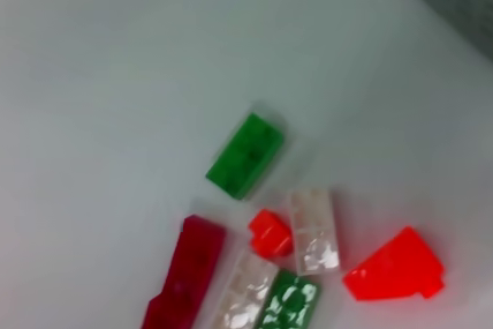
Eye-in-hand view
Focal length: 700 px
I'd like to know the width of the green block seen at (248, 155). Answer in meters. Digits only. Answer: 0.018
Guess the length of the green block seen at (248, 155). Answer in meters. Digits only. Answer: 0.031
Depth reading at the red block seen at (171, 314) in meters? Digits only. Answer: 0.268
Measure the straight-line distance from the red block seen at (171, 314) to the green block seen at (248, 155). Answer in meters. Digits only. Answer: 0.067
